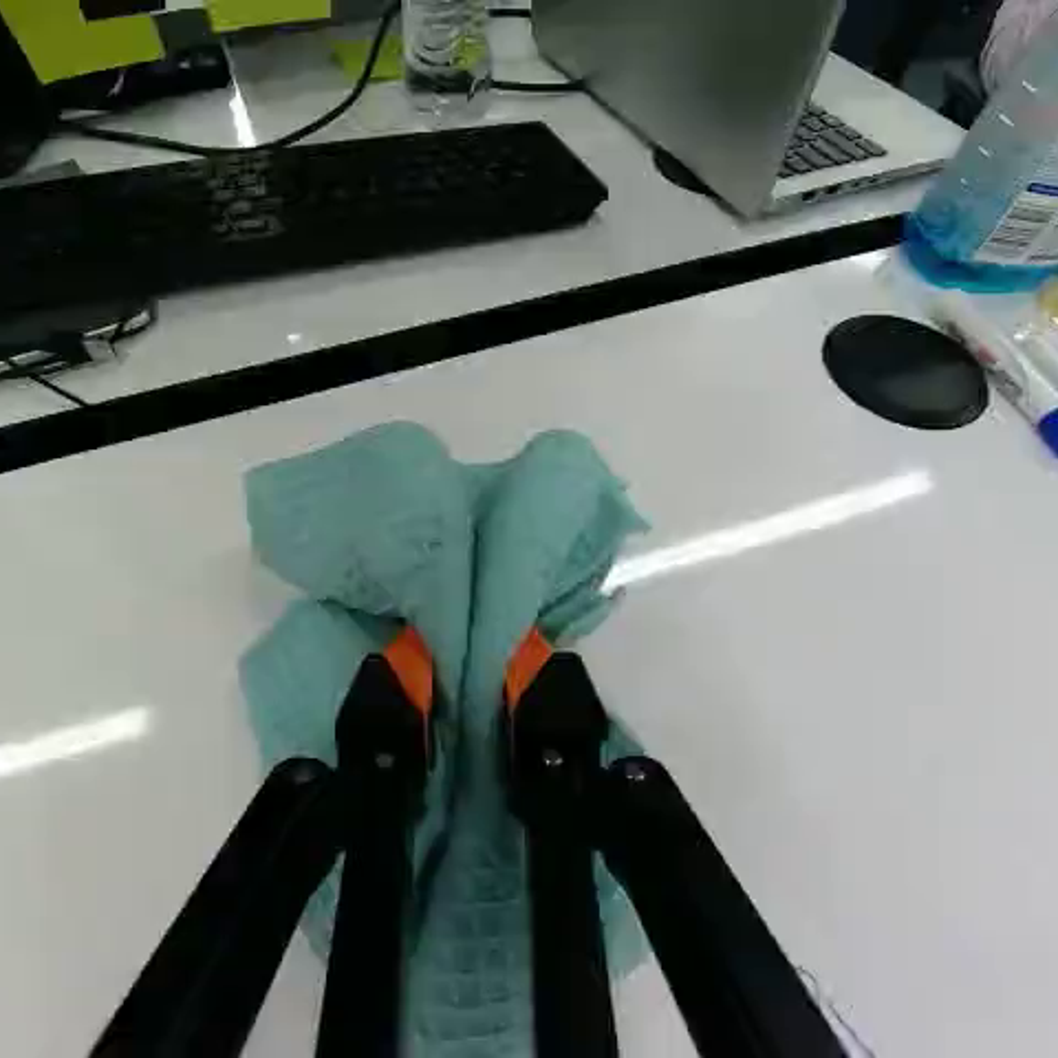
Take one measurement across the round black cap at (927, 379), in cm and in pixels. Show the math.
Real size ~ 9.2 cm
Edges: (822, 344), (987, 399)
Size in pixels = sqrt((987 - 822)**2 + (399 - 344)**2) = 174 px
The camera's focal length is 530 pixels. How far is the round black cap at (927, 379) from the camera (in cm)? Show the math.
Depth = focal length * real size / size in pixels = 530 * 9.2 / 174 = 28.0 cm
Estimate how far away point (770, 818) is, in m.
0.192
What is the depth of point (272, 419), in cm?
28.2
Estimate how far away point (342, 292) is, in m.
0.323
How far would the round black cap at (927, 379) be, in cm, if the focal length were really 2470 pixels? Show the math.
Depth = focal length * real size / size in pixels = 2470 * 9.2 / 174 = 130.6 cm
